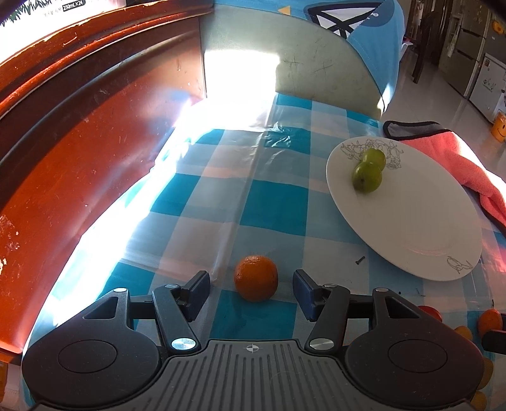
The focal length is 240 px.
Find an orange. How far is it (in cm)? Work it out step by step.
Position in the image: (256, 277)
Endpoints: (233, 278), (278, 278)
Size in pixels = 278 − 233 = 45 px
Physical size ≈ 2.9 cm
Distance = focal length × physical size ÷ size in pixels = 240 × 2.9 ÷ 45 = 15.5 cm
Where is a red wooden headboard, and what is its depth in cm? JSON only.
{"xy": [79, 142], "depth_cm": 14.4}
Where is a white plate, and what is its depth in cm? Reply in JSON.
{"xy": [421, 221], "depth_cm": 20.0}
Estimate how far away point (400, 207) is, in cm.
21.1
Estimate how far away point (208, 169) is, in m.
0.246
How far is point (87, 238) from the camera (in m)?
0.168
